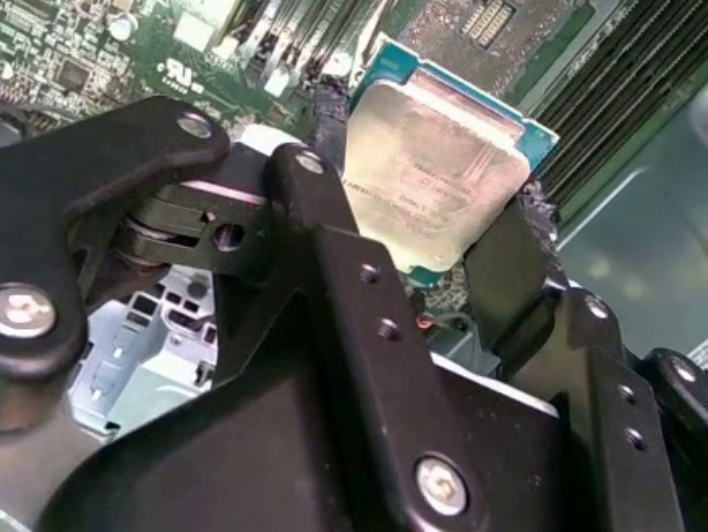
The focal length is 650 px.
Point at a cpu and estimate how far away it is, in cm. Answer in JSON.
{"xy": [446, 145], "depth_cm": 14.1}
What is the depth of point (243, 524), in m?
0.056
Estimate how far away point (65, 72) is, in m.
0.269
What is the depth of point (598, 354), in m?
0.101
